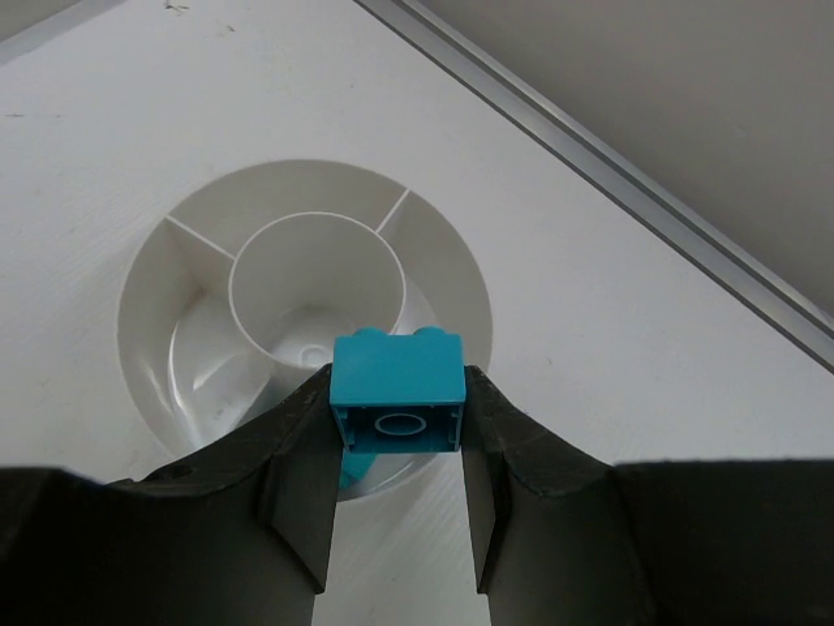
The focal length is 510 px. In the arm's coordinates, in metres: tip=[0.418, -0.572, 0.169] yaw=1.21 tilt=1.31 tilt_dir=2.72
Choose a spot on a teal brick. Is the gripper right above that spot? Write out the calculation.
Teal brick: pixel (398, 387)
Where the gripper would land: (400, 375)
Gap right in the image: about -0.005 m
Gap up in the image: about -0.012 m
Image right, in the arm's axes = (cos(yaw), sin(yaw)) = (cos(1.21), sin(1.21)) = (0.353, 0.936)
Image up, in the arm's axes = (-sin(yaw), cos(yaw)) = (-0.936, 0.353)
Move = gap right * image right + gap up * image up = -0.005 * (0.353, 0.936) + (-0.012) * (-0.936, 0.353) = (0.009, -0.009) m
New position = tip + move = (0.418, -0.572) + (0.009, -0.009) = (0.427, -0.581) m
Length of the move = sqrt(0.009^2 + (-0.009)^2) = 0.013 m
Lined up (within 0.02 m)? 0.013 < 0.02, so yes
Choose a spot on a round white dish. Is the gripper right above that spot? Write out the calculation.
Round white dish: pixel (196, 254)
Where the gripper would land: (400, 375)
Gap right in the image: about -0.080 m
Gap up in the image: about 0.074 m
Image right, in the arm's axes = (cos(yaw), sin(yaw)) = (cos(1.21), sin(1.21)) = (0.353, 0.936)
Image up, in the arm's axes = (-sin(yaw), cos(yaw)) = (-0.936, 0.353)
Move = gap right * image right + gap up * image up = -0.080 * (0.353, 0.936) + 0.074 * (-0.936, 0.353) = (-0.098, -0.049) m
New position = tip + move = (0.418, -0.572) + (-0.098, -0.049) = (0.320, -0.621) m
Length of the move = sqrt((-0.098)^2 + (-0.049)^2) = 0.110 m
Lined up (within 0.02 m)? 0.110 >= 0.02, so no
